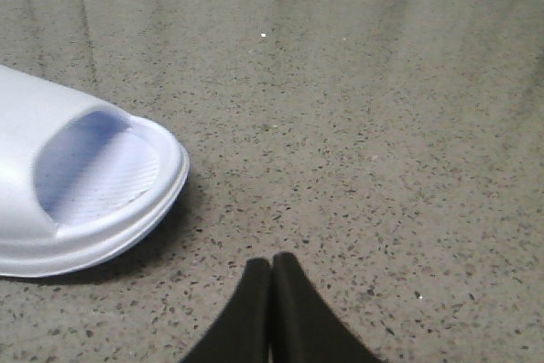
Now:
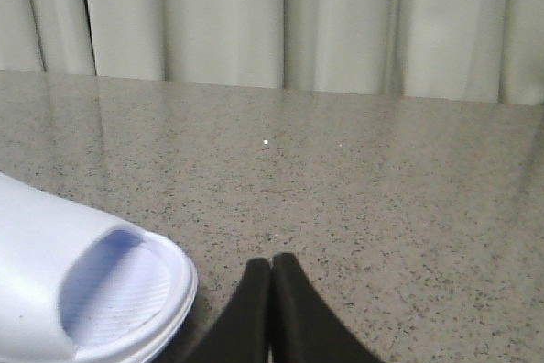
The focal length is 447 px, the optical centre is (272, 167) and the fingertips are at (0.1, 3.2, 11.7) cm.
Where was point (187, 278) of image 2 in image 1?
[177, 159]
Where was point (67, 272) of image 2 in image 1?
[41, 149]
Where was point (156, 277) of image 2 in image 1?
[144, 161]
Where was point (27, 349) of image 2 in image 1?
[3, 227]
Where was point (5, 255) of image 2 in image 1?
out of view
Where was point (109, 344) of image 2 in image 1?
[93, 222]
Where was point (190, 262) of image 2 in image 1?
[180, 145]
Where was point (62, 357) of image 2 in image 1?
[42, 236]
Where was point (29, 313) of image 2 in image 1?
[1, 189]
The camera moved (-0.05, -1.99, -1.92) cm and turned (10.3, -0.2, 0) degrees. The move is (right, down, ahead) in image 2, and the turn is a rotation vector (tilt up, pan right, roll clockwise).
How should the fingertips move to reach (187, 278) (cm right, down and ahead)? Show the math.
In image 1: (177, 159)
Lens distortion: small
Without the rotation = (177, 159) rotated by (-10.3, 0.2, 0) degrees = (177, 240)
Shift in y = 240 - 278 = -38 px
Pixels from centre = 240 - 167 = 73 px
Depth = (focal length * move down - pixels from centre * move ahead) / shift = (447 * (-1.99) - 73 * (-1.92)) / (-38) = (-889.53 - (-140.16)) / (-38) = -749.37 / (-38) = 19.7 cm
Right of the camera = (x - centre x) * depth / focal length = (187 - 272) * 19.7 / 447 = -3.7 cm
Down from the camera = (y - centre y) * depth / focal length = (278 - 167) * 19.7 / 447 = 4.9 cm
From the fingertips = (right, down, depth) - fingertips = (-3.7, 4.9, 19.7) - (0.1, 3.2, 11.7) = (-3.8, 1.7, 8.0) cm
If I closed now, would that point be between the fingertips? no
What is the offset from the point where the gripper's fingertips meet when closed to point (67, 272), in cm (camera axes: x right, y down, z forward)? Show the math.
In image 1: (41, 149)
Lens distortion: small
Without the rotation = (41, 149) rotated by (-10.3, 0.2, 0) degrees = (41, 230)
Shift in y = 230 - 272 = -42 px
Pixels from centre = 230 - 167 = 63 px
Depth = (focal length * move down - pixels from centre * move ahead) / shift = (447 * (-1.99) - 63 * (-1.92)) / (-42) = (-889.53 - (-120.96)) / (-42) = -768.57 / (-42) = 18.3 cm
Right of the camera = (x - centre x) * depth / focal length = (67 - 272) * 18.3 / 447 = -8.4 cm
Down from the camera = (y - centre y) * depth / focal length = (272 - 167) * 18.3 / 447 = 4.3 cm
From the fingertips = (right, down, depth) - fingertips = (-8.4, 4.3, 18.3) - (0.1, 3.2, 11.7) = (-8.5, 1.1, 6.6) cm
If I closed now, would that point be between the fingertips? no
